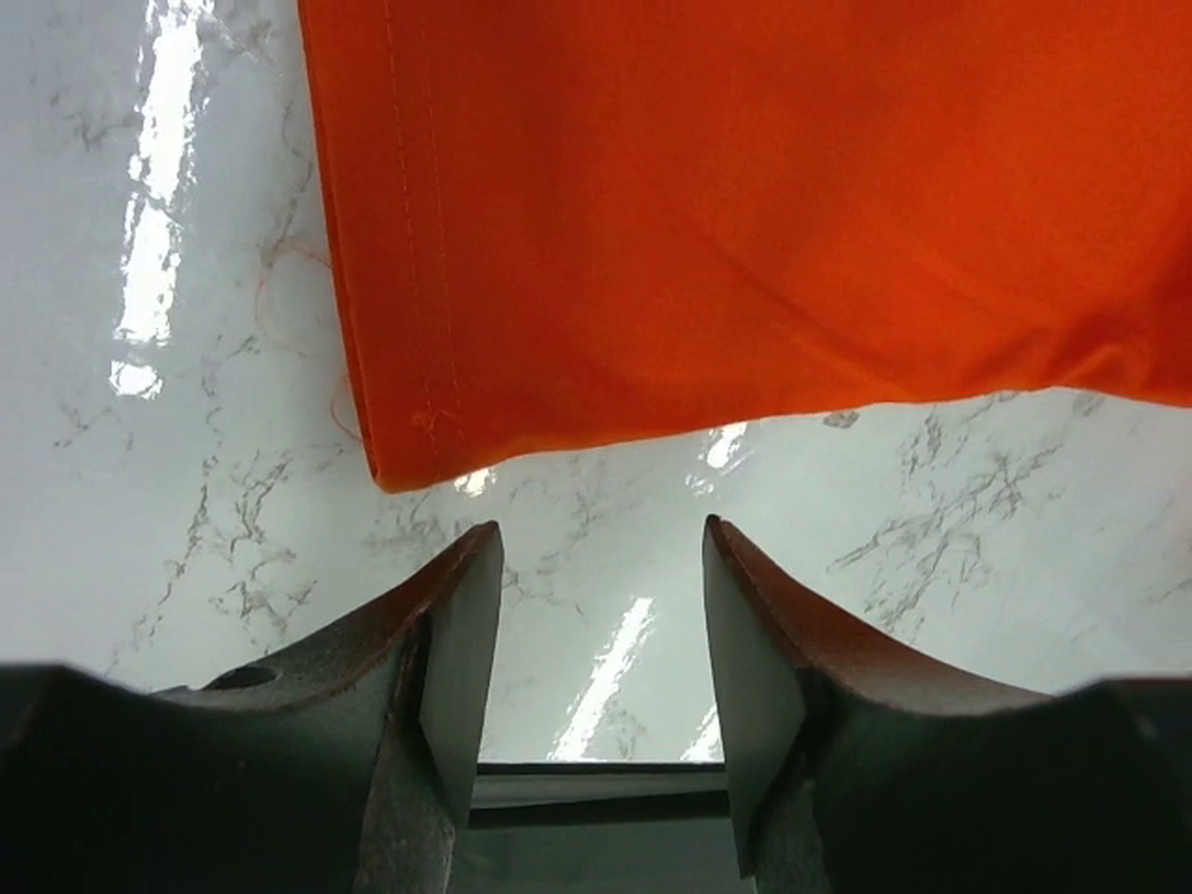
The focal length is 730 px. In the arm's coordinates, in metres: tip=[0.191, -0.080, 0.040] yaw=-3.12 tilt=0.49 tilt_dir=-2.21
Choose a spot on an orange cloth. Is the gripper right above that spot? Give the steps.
Orange cloth: pixel (619, 218)
Where the gripper would land: (554, 461)
Error right in the image ≈ 0.014 m
Error up in the image ≈ 0.058 m
Image right, in the arm's axes = (cos(yaw), sin(yaw)) = (cos(-3.12), sin(-3.12)) = (-1.000, -0.022)
Image up, in the arm's axes = (-sin(yaw), cos(yaw)) = (0.022, -1.000)
Move = error right × image right + error up × image up = 0.014 × (-1.000, -0.022) + 0.058 × (0.022, -1.000) = (-0.013, -0.058) m
Goal = tip + move = (0.191, -0.080) + (-0.013, -0.058) = (0.178, -0.138) m
Distance to move = √((-0.013)² + (-0.058)²) = 0.059 m
Lined up (within 0.02 m)? 0.059 ≥ 0.02, so no
